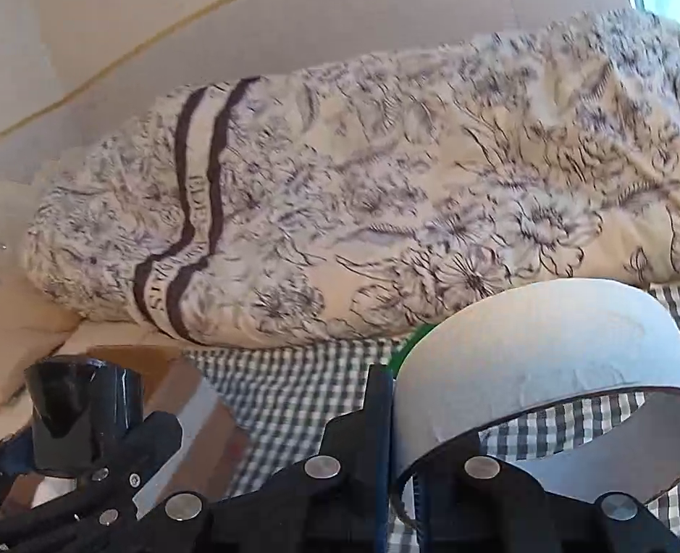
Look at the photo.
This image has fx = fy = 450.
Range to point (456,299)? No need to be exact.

About 51 centimeters.

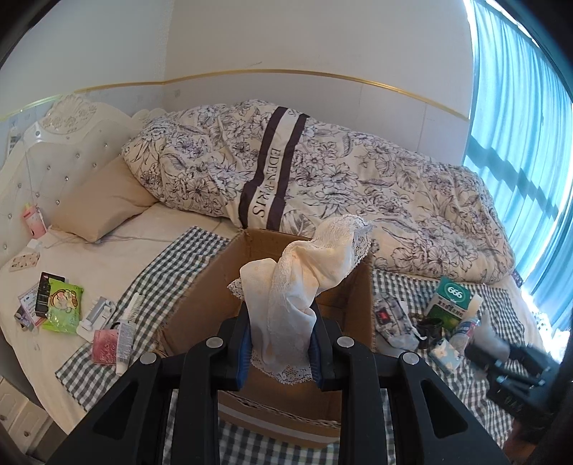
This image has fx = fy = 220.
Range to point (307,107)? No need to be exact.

About 106 centimeters.

